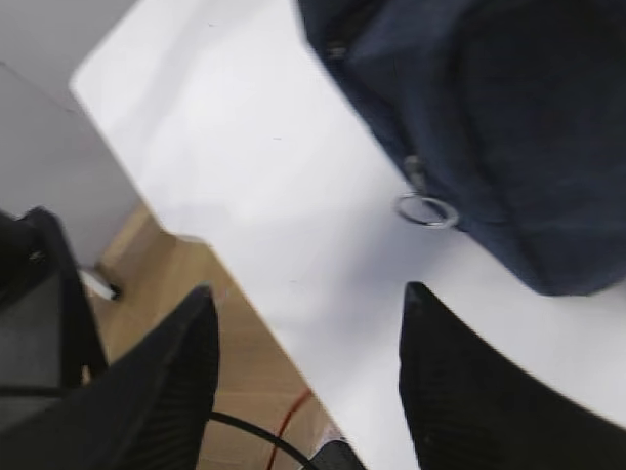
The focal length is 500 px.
Q: Figure out whether pixel (448,284) or pixel (199,138) is nearer the camera.
A: From the camera's viewpoint, the closer of pixel (199,138) and pixel (448,284) is pixel (448,284).
Q: Distance from camera: which is greater, pixel (270,4) or pixel (497,387)?
A: Seen from the camera, of pixel (270,4) and pixel (497,387) the further one is pixel (270,4).
Q: Would pixel (40,437) be more than 3.1 cm from the camera in this shot?
A: Yes
Q: Who is nearer to the camera, pixel (392,381) or pixel (10,439)?
A: Of pixel (392,381) and pixel (10,439), nearest the camera position is pixel (10,439).
